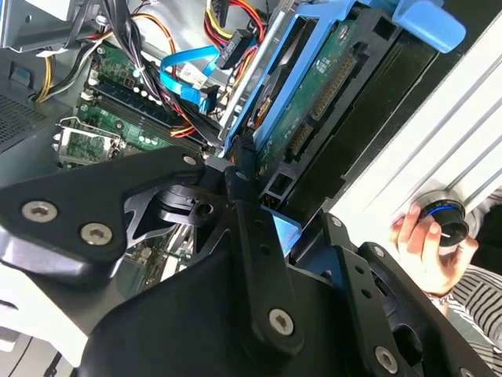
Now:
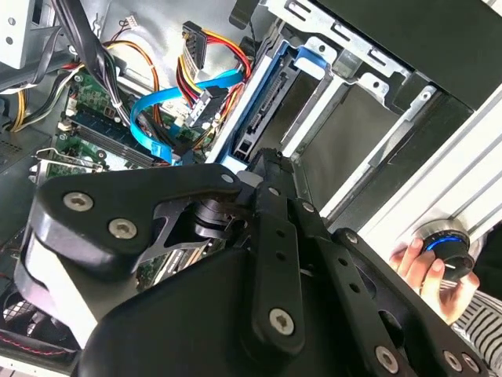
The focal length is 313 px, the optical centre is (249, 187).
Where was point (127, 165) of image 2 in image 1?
[143, 134]
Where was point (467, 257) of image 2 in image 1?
[462, 223]
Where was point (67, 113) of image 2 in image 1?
[90, 82]
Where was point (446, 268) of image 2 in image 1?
[443, 235]
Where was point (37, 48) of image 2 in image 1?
[70, 14]
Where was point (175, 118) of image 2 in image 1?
[192, 84]
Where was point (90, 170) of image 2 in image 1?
[108, 139]
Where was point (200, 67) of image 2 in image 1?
[221, 26]
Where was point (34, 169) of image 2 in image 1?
[58, 137]
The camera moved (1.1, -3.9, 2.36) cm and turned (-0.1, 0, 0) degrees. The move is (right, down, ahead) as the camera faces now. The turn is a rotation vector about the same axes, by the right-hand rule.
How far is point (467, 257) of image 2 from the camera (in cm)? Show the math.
Same point in image 1: (462, 223)
Lens distortion: small
With the camera's turn undone = (462, 223) rotated by (0.1, 0, 0) degrees = (462, 222)
Disparity in y = 222 - 257 = -35 px
Pixels from centre = 222 - 187 = 35 px
Depth = (focal length × move down - pixels from centre × move ahead) / disparity = (313 × (-3.9) - 35 × 2.36) / (-35) = (-1220.7 - 82.6) / (-35) = -1303.3 / (-35) = 37.2 cm
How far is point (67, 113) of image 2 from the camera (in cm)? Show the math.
Same point in image 1: (90, 82)
Lens distortion: small
With the camera's turn undone = (90, 82) rotated by (0.1, 0, 0) degrees = (90, 81)
Disparity in y = 81 - 113 = -32 px
Pixels from centre = 81 - 187 = -106 px
Depth = (focal length × move down - pixels from centre × move ahead) / disparity = (313 × (-3.9) - (-106) × 2.36) / (-32) = (-1220.7 - (-250.16)) / (-32) = -970.54 / (-32) = 30.3 cm
